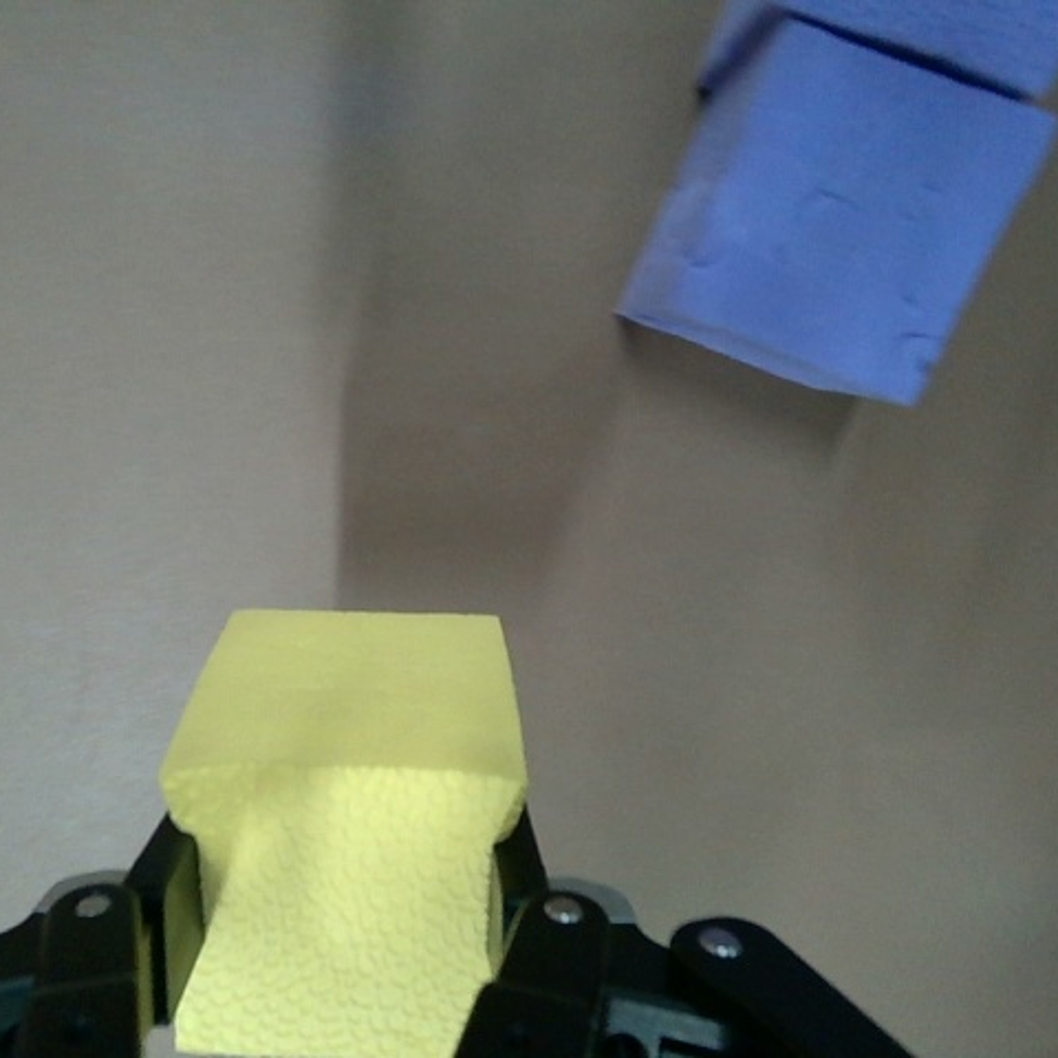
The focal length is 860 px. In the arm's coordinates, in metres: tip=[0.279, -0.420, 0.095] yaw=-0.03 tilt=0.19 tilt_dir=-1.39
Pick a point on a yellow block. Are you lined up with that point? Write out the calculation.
Yellow block: at (344, 776)
Where the gripper would land: (350, 861)
Error right in the image ≈ 0.001 m
Error up in the image ≈ 0.031 m
Image right, in the arm's axes = (cos(yaw), sin(yaw)) = (cos(-0.03), sin(-0.03)) = (1.000, -0.030)
Image up, in the arm's axes = (-sin(yaw), cos(yaw)) = (0.030, 1.000)
Move = error right × image right + error up × image up = 0.001 × (1.000, -0.030) + 0.031 × (0.030, 1.000) = (0.002, 0.031) m
Goal = tip + move = (0.279, -0.420) + (0.002, 0.031) = (0.281, -0.389) m
Length of the move = √(0.002² + 0.031²) = 0.031 m
Lined up (within 0.02 m)? 0.031 ≥ 0.02, so no
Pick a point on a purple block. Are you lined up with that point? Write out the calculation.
Purple block: at (849, 186)
Where the gripper would land: (350, 861)
Error right in the image ≈ 0.108 m
Error up in the image ≈ 0.125 m
Image right, in the arm's axes = (cos(yaw), sin(yaw)) = (cos(-0.03), sin(-0.03)) = (1.000, -0.030)
Image up, in the arm's axes = (-sin(yaw), cos(yaw)) = (0.030, 1.000)
Move = error right × image right + error up × image up = 0.108 × (1.000, -0.030) + 0.125 × (0.030, 1.000) = (0.112, 0.122) m
Goal = tip + move = (0.279, -0.420) + (0.112, 0.122) = (0.391, -0.298) m
Length of the move = √(0.112² + 0.122²) = 0.166 m
Lined up (within 0.02 m)? 0.166 ≥ 0.02, so no
